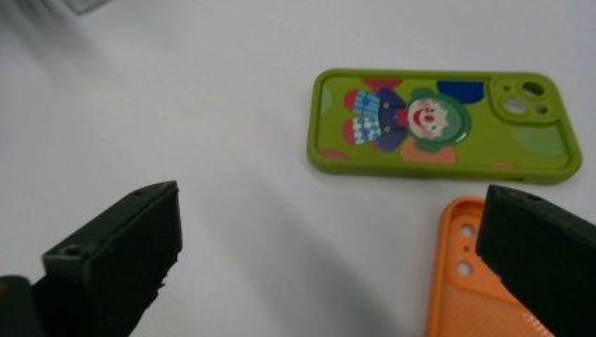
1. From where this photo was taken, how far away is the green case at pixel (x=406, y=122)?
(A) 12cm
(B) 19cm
B
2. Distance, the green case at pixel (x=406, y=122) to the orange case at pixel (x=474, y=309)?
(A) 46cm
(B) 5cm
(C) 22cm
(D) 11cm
D
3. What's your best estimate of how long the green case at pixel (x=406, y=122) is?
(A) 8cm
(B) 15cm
B
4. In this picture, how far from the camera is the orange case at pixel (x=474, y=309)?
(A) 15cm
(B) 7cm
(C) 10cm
A
